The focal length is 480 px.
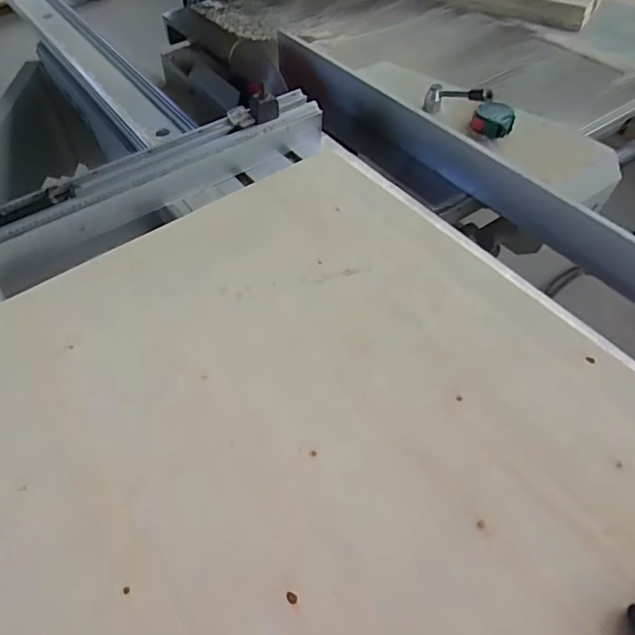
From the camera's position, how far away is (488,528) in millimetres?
493

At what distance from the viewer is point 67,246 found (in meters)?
0.750

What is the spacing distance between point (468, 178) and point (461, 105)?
0.437ft

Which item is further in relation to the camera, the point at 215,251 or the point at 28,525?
the point at 215,251

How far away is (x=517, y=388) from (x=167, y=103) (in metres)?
1.022

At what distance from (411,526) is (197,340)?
0.344 metres

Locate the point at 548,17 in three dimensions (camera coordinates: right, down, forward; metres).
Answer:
(0.491, -0.641, 1.101)

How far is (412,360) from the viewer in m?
0.602

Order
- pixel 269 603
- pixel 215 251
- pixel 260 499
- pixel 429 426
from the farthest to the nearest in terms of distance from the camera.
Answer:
pixel 215 251
pixel 429 426
pixel 260 499
pixel 269 603

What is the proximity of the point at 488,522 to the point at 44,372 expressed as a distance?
1.828 ft

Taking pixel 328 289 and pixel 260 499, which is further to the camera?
pixel 328 289

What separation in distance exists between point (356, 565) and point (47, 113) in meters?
1.820

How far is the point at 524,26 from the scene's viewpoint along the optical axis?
112.1cm

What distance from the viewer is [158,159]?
30.55 inches

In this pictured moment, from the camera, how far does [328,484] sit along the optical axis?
517 mm

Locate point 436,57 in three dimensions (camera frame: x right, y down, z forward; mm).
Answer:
(258, -573, 1110)

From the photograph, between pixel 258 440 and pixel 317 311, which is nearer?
pixel 258 440

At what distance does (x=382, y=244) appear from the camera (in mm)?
725

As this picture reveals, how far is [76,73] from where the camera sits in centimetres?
123.3

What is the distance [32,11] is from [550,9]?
1.449 meters

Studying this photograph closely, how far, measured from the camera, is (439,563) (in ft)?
1.541

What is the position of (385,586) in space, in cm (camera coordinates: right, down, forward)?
(6.5, 26.2, 45.6)

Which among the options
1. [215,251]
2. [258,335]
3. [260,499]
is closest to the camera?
[260,499]
